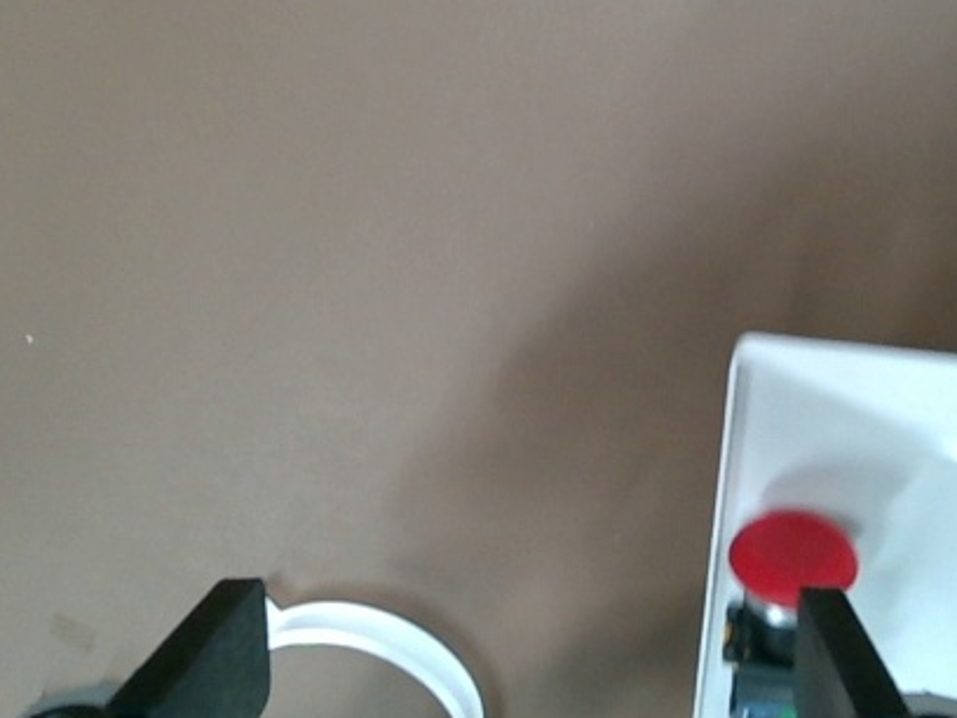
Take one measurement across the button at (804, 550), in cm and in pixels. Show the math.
True span ~ 3.7 cm
Endpoints: (735, 578), (848, 533)
Span in the image = sqrt((848 - 735)**2 + (578 - 533)**2) = 122 px
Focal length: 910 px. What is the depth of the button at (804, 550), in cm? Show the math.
Distance from the camera = focal length * true span / span in the image = 910 * 3.7 / 122 = 27.6 cm
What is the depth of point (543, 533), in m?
0.492
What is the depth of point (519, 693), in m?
0.542
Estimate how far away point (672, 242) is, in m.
0.417
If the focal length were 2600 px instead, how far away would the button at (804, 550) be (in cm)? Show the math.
Distance from the camera = focal length * true span / span in the image = 2600 * 3.7 / 122 = 78.9 cm
